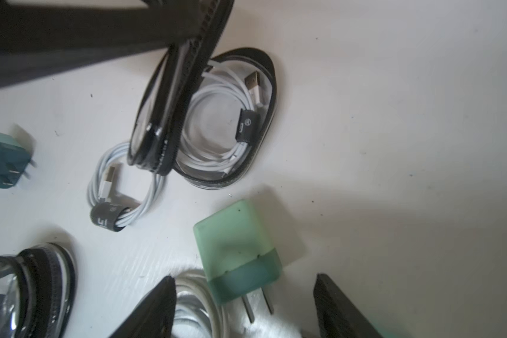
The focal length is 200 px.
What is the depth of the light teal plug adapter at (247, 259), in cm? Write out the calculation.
Real size ≈ 4.2 cm
Edges: (207, 280), (274, 246)
Size in pixels = √((274 − 207)² + (280 − 246)²) = 75 px
Distance from the camera = focal length × real size ÷ size in pixels = 200 × 4.2 ÷ 75 = 11.2 cm
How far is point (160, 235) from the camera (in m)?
0.156
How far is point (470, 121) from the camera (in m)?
0.118
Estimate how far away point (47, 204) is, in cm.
19.4
